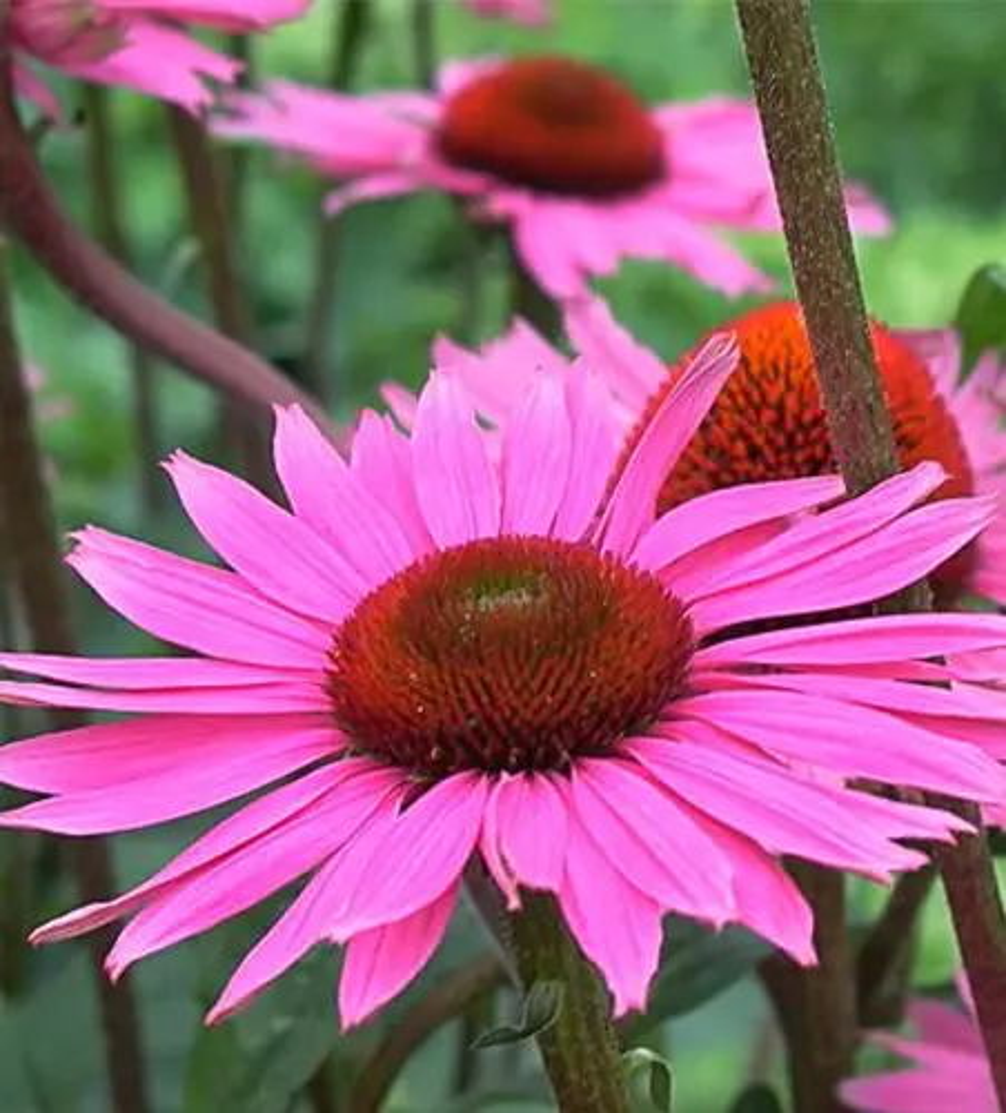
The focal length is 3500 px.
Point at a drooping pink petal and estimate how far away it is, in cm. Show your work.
Pixel: (210, 846)
Edge pixels: (32, 940), (366, 762)
Size in the image = √((366 − 32)² + (940 − 762)²) = 378 px
Physical size ≈ 3.7 cm
Distance from the camera = focal length × physical size / size in the image = 3500 × 3.7 / 378 = 34.3 cm
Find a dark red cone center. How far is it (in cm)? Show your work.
Pixel: (506, 657)
Edge pixels: (328, 684), (688, 631)
Size in the image = √((688 − 328)² + (684 − 631)²) = 364 px
Physical size ≈ 3.8 cm
Distance from the camera = focal length × physical size / size in the image = 3500 × 3.8 / 364 = 36.5 cm
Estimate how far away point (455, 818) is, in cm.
34.1
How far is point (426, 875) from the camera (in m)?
0.33
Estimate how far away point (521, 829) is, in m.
0.34
